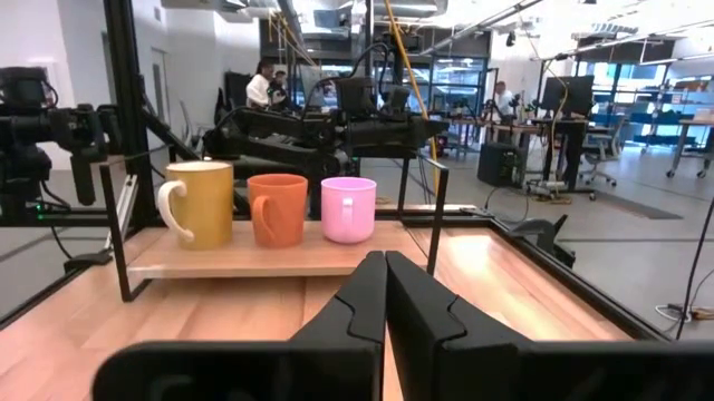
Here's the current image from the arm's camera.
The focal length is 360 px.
[INFO] depth to point (395,258) (m): 0.10
[INFO] point (31,33) depth (m): 3.85
[INFO] 3D dist point (164,97) to point (106,340) (m): 5.34
[INFO] point (164,97) range from camera (m): 4.93
[INFO] depth at point (106,340) (m): 0.39
[INFO] point (677,29) distance from point (676,300) (m): 4.80
[INFO] nearest pick (point (677,29), point (676,300)): point (676,300)
